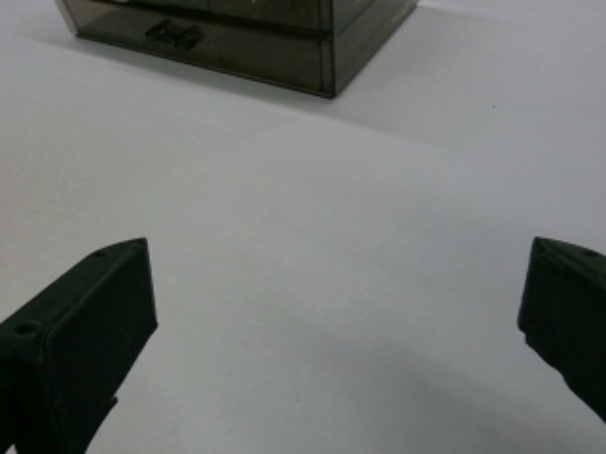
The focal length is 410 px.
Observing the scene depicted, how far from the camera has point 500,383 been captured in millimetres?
127

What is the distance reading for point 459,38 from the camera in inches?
10.40

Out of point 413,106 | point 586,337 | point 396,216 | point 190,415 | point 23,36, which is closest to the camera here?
point 586,337

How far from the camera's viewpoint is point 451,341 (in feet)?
0.45

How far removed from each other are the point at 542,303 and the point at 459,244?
0.08 m

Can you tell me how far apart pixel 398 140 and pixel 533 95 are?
0.265 feet

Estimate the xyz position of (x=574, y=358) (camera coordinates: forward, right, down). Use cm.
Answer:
(7.9, 5.2, 2.5)

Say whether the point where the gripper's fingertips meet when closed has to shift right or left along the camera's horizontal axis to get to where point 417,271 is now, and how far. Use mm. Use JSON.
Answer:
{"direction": "right", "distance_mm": 35}

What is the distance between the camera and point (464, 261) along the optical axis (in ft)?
0.51

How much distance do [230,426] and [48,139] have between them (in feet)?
0.66

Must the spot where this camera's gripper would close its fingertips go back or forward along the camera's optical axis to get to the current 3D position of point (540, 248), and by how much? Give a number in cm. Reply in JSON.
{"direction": "back", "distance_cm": 2.7}

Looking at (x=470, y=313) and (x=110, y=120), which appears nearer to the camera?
(x=470, y=313)

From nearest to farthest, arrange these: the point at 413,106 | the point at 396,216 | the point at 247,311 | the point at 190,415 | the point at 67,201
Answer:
the point at 190,415 < the point at 247,311 < the point at 396,216 < the point at 67,201 < the point at 413,106

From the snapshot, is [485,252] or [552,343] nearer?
[552,343]

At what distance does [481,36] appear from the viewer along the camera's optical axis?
0.26 metres

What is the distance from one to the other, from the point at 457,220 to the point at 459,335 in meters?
0.05

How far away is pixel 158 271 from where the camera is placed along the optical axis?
16.7cm

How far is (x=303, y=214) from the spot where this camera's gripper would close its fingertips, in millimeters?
68

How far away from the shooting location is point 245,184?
0.639ft

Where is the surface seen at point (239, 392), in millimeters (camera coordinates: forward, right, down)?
(133, -21, 54)

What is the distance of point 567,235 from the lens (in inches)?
6.27

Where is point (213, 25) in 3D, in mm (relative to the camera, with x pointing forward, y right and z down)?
(238, -52, -118)

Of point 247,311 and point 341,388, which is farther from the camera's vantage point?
point 247,311

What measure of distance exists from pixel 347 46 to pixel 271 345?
0.16 metres

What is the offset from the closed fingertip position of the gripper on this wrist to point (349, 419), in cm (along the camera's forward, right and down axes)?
(1.3, 0.6, 5.2)

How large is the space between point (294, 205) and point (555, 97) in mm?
152

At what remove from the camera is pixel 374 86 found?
238mm
